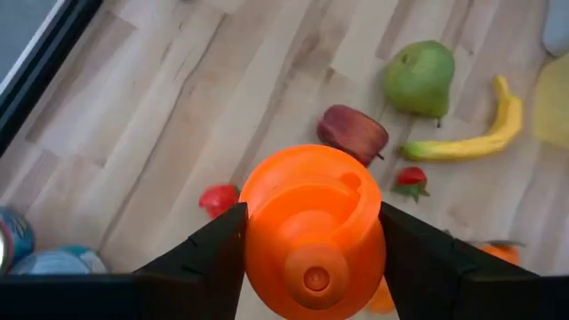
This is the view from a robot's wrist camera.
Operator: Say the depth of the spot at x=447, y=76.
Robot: About 312 mm
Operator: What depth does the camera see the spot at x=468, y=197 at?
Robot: About 373 mm
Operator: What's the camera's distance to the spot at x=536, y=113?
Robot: About 396 mm
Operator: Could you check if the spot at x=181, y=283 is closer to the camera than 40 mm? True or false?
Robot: False
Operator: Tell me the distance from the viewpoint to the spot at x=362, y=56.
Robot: About 372 mm
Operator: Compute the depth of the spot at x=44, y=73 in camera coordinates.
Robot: About 311 mm
